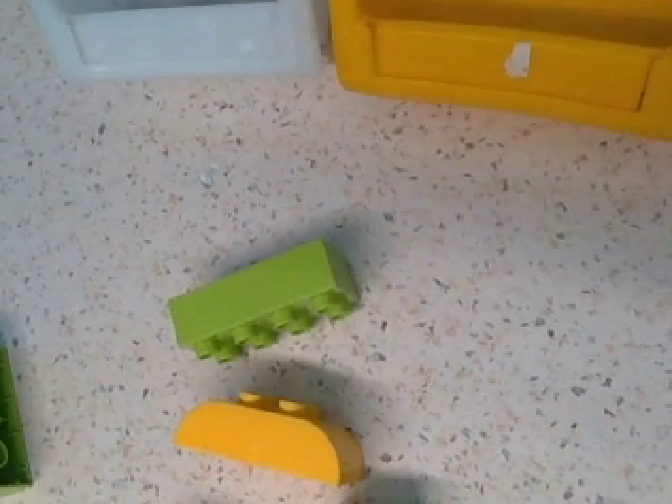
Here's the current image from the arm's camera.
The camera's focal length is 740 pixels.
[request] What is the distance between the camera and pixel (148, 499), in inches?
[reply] 11.4 inches
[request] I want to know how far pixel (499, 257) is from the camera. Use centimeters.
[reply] 27.2 centimeters
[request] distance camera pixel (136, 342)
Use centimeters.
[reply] 30.8 centimeters
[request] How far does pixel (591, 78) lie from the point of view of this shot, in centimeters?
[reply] 23.8 centimeters
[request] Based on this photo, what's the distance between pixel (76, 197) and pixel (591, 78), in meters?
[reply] 0.224 meters
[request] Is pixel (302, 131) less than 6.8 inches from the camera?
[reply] no
